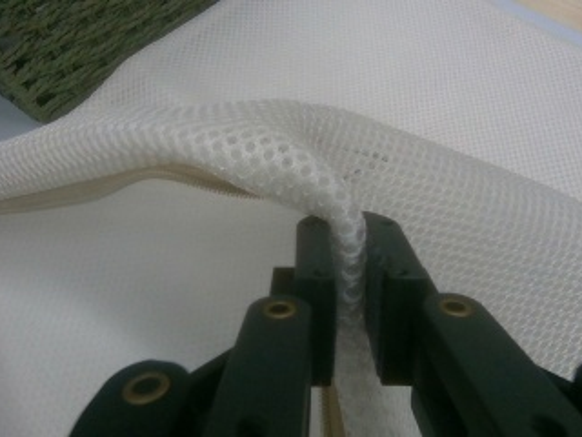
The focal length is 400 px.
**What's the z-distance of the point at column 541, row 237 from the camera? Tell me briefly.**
Estimated at 14.8 cm.

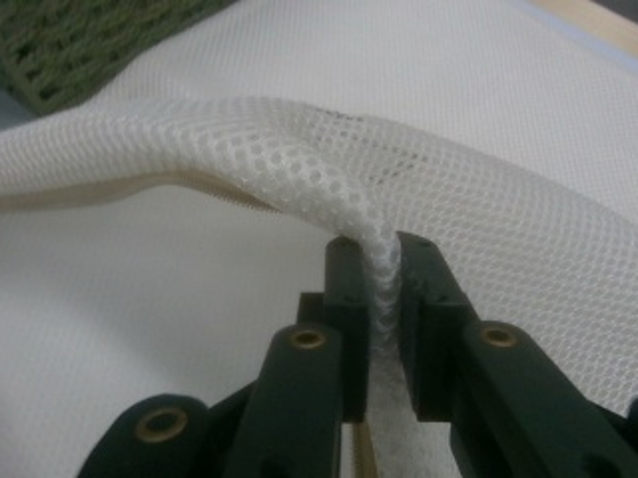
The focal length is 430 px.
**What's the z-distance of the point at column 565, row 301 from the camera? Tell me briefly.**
Estimated at 13.4 cm.

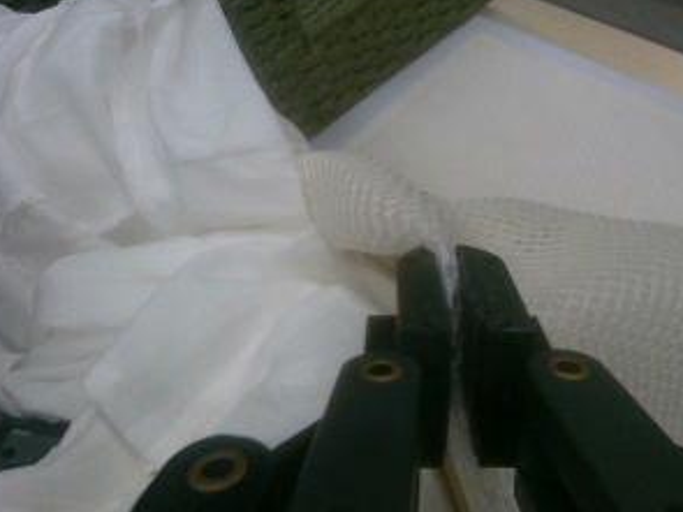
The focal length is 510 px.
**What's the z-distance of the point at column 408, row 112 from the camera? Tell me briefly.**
Estimated at 37.6 cm.

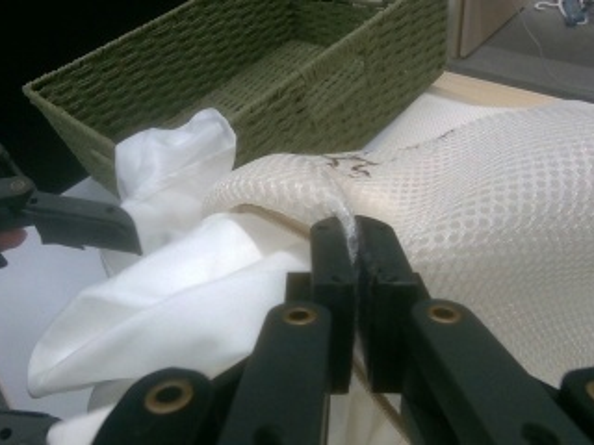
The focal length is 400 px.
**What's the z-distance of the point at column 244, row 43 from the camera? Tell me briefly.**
Estimated at 55.9 cm.

